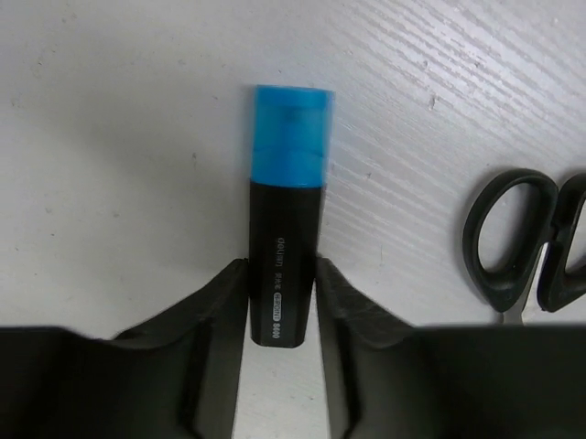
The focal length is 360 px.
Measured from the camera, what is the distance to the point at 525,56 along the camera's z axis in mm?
121

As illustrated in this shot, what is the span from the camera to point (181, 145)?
0.13m

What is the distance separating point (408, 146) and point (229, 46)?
0.07 m

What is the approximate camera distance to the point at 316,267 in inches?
5.44

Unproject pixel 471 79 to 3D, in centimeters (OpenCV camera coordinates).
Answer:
(6.1, -5.1, 12.3)

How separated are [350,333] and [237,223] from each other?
82 millimetres

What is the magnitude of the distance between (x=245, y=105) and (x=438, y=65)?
0.07 meters

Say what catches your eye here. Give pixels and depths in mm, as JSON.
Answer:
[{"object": "black highlighter", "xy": [285, 264], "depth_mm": 133}]

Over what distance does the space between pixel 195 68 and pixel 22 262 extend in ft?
0.35

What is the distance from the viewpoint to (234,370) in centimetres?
11.4

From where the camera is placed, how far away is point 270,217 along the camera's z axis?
4.99 inches

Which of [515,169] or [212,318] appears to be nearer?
[212,318]

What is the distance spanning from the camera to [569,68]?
12.2 centimetres

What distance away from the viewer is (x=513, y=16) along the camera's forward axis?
0.382ft

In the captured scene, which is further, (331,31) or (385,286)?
(385,286)

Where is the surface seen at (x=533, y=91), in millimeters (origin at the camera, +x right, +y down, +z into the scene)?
(84, -47, 125)

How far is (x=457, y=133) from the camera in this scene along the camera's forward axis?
13.0cm
